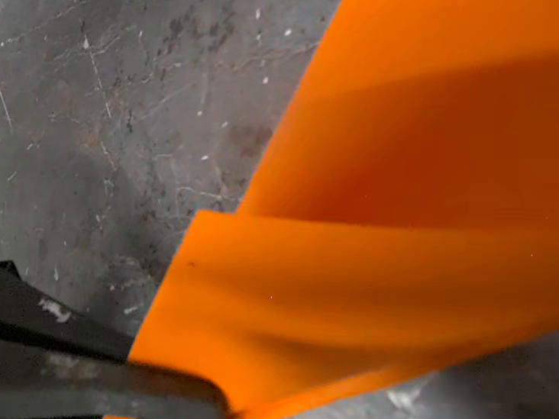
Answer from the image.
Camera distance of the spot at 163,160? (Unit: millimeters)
167 millimeters.

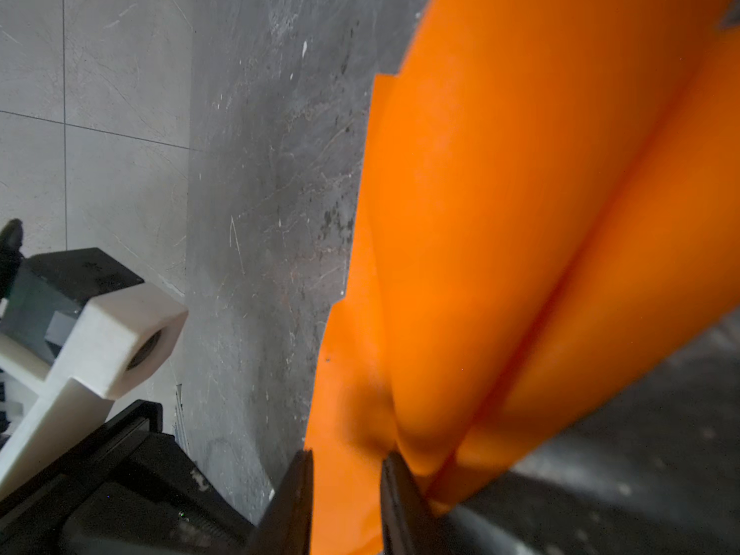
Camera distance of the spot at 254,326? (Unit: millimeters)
215 millimeters.

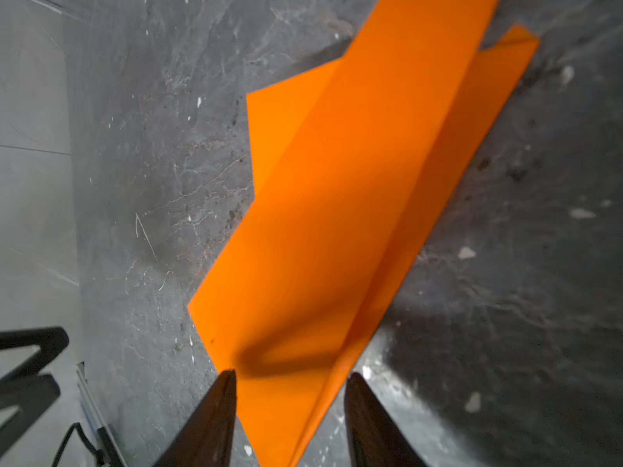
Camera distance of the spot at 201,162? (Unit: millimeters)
179 millimeters.

